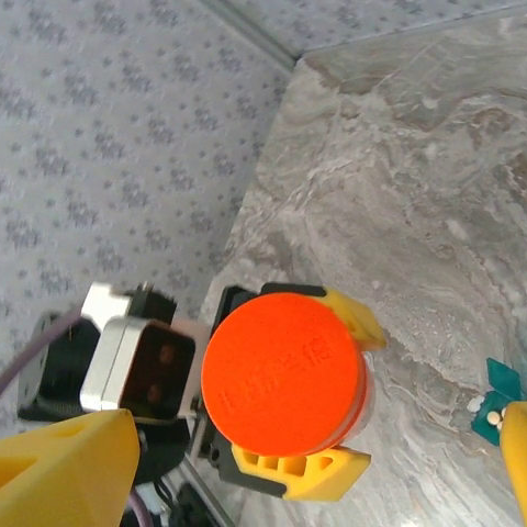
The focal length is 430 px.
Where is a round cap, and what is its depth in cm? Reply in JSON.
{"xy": [281, 370], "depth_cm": 13.0}
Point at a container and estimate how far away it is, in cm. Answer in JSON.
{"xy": [502, 384], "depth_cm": 34.5}
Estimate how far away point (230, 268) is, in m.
0.747
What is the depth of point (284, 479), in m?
0.187
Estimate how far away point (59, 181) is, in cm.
64.9
